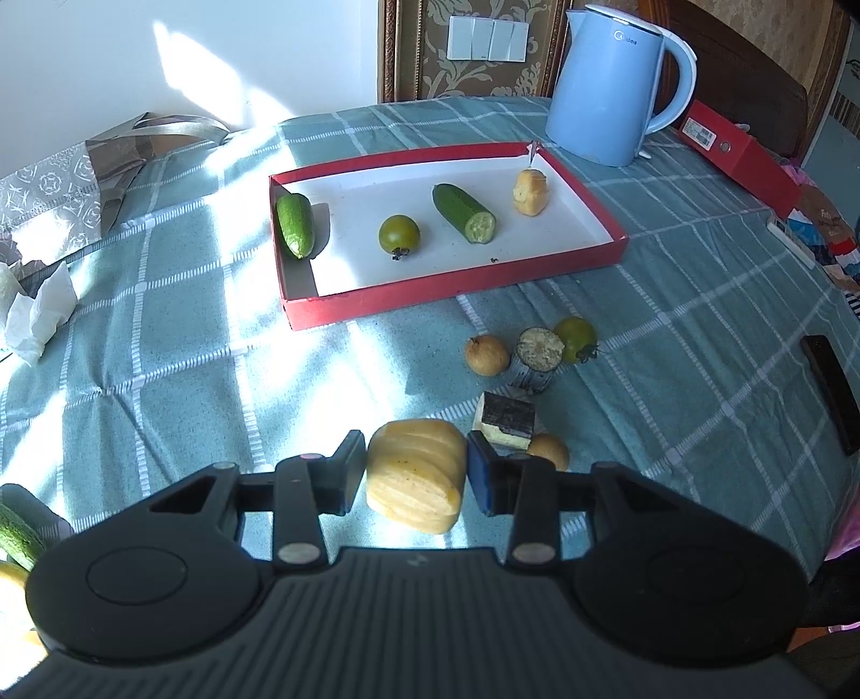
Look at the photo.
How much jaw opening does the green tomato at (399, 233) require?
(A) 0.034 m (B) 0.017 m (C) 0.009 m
A

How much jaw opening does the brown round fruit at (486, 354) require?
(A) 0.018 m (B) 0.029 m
B

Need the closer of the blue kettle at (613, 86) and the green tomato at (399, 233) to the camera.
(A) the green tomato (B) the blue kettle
A

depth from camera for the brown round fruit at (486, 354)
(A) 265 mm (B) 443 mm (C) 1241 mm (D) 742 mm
A

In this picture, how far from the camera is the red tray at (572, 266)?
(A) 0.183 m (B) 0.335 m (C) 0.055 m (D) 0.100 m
B

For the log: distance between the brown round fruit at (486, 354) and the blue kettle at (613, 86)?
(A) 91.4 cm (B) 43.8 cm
B

